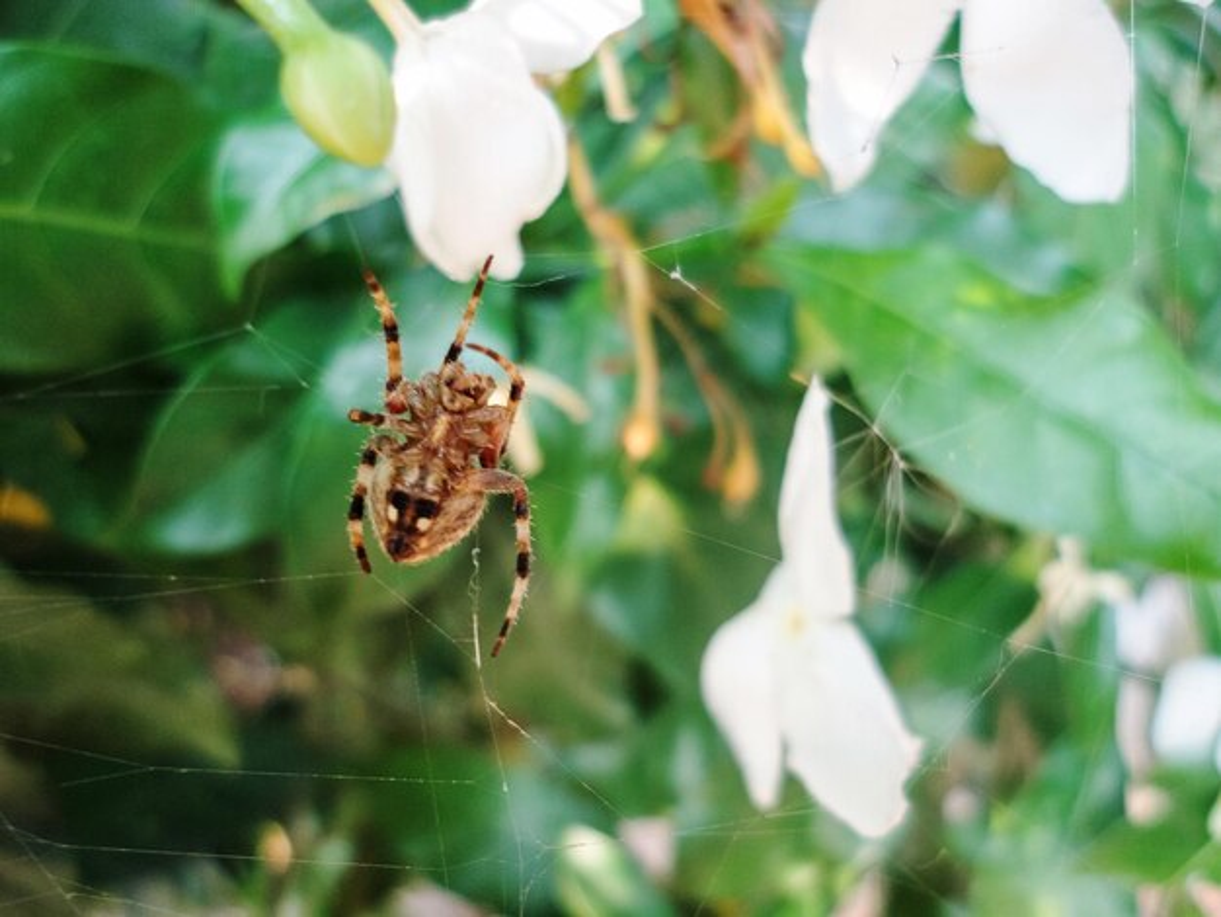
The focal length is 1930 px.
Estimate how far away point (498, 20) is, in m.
0.122
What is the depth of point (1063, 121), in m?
0.130
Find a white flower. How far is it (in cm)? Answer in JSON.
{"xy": [810, 660], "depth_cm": 14.8}
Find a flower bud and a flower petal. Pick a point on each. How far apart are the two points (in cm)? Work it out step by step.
Flower bud: at (340, 96), depth ≈ 11.4 cm
Flower petal: at (472, 145), depth ≈ 12.3 cm
Offset across the image ≈ 0.7 cm
Depth offset = 12.3 - 11.4 = 0.9 cm
Straight-line distance = sqrt(offset across the image^2 + depth offset^2) = sqrt(0.7^2 + 0.9^2) = 1.1 cm
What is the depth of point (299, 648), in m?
0.173
